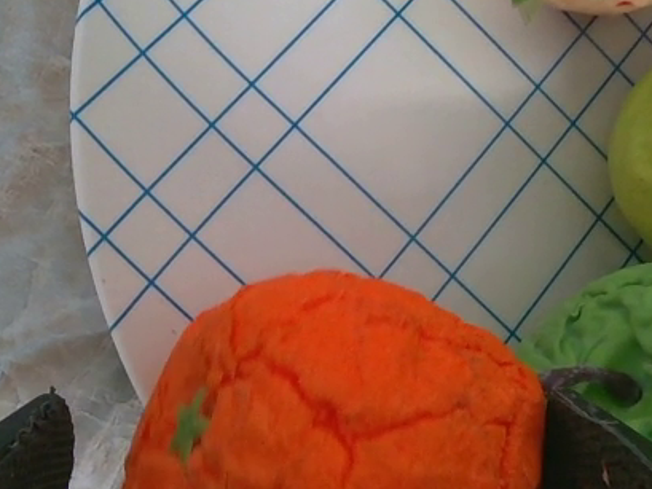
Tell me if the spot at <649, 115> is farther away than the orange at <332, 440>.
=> Yep.
